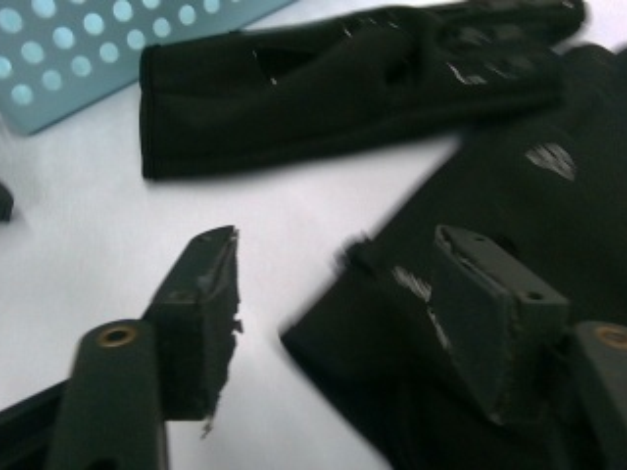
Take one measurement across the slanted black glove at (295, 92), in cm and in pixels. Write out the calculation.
Physical span ~ 17.8 cm
Opposite edges: (140, 118), (550, 50)
Span in the image = sqrt((550 - 140)**2 + (118 - 50)**2) = 416 px
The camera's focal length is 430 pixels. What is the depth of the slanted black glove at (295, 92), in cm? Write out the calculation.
Distance = focal length * physical span / span in the image = 430 * 17.8 / 416 = 18.4 cm
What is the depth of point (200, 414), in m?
0.074
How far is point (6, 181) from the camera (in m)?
0.199
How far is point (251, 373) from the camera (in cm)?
14.4
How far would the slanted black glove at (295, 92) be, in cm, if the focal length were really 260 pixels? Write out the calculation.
Distance = focal length * physical span / span in the image = 260 * 17.8 / 416 = 11.1 cm
